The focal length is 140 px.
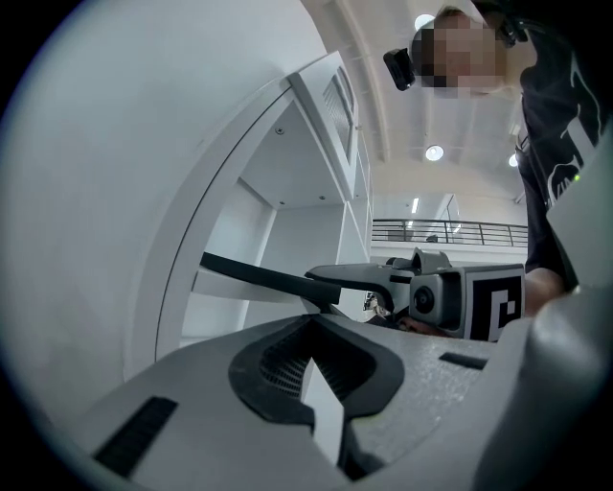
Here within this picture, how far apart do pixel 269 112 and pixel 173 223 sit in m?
0.144

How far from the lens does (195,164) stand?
0.073 meters

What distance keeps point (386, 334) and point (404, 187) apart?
16.865 ft

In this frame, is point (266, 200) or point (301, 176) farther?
point (266, 200)

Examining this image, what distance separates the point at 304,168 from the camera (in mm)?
278

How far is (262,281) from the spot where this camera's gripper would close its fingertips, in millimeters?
51

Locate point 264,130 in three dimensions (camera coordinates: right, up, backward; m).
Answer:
(-0.042, 0.113, -0.118)

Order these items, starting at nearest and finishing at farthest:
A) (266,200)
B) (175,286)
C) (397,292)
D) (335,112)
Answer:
(175,286) < (397,292) < (335,112) < (266,200)

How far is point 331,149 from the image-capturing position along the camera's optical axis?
0.241 m

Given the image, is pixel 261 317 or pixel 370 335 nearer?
pixel 370 335

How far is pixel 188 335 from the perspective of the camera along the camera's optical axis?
242 millimetres

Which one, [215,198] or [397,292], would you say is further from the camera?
[397,292]

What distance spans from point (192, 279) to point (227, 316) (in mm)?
343

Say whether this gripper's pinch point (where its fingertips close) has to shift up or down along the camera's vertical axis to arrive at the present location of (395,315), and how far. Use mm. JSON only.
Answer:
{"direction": "down", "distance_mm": 21}

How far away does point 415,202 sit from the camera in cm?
395.9

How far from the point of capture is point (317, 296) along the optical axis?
111 millimetres

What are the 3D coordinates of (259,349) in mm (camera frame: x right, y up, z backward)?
(-24, -52, -61)

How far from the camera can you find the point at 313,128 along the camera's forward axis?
202 mm

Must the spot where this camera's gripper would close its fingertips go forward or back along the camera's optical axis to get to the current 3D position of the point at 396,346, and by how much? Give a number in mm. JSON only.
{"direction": "back", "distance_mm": 52}

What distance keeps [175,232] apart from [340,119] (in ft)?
1.523

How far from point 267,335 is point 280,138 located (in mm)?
279

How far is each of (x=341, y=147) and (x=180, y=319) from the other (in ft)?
1.207

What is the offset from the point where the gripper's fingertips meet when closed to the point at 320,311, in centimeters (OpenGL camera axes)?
(0.6, -1.4, -3.0)

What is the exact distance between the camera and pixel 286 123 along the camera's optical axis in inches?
7.40

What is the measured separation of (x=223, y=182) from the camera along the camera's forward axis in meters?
0.092

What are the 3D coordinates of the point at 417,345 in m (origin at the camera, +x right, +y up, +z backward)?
(0.056, -0.051, -0.055)

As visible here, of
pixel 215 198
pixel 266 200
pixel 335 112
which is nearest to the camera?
pixel 215 198
